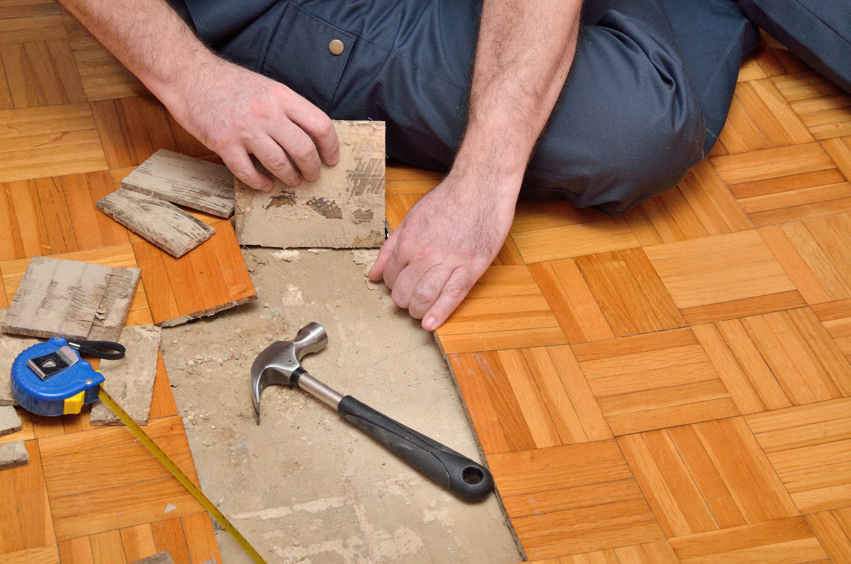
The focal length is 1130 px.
> Please determine how far apart the claw hammer @ (366, 416) and the black rubber grip @ (420, 451) are. Reply in plain English.
Just about 5.7 cm.
> I'd like to know the width of the black rubber grip. Reply in plain English.
I'd say 2.7 cm.
> Depth reading at the claw hammer? Reply in plain English.
Somewhere near 97.2 cm.
